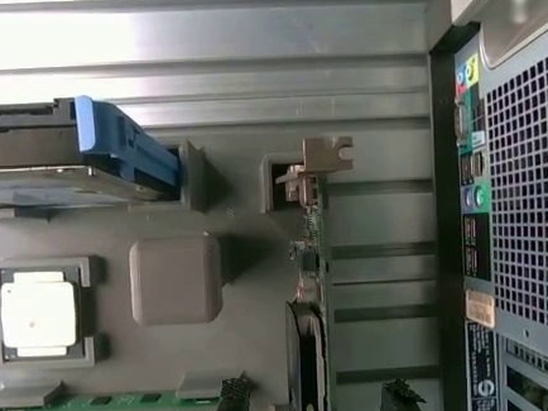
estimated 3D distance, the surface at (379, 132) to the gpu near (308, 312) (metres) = 0.135
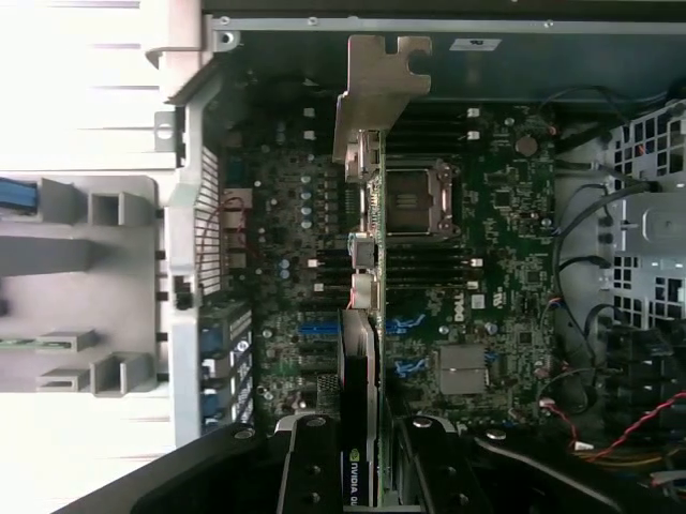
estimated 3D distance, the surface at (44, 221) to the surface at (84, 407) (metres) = 0.184
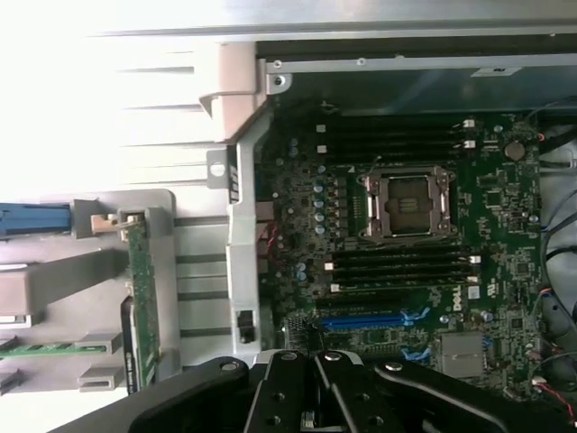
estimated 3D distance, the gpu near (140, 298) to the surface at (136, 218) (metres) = 0.070
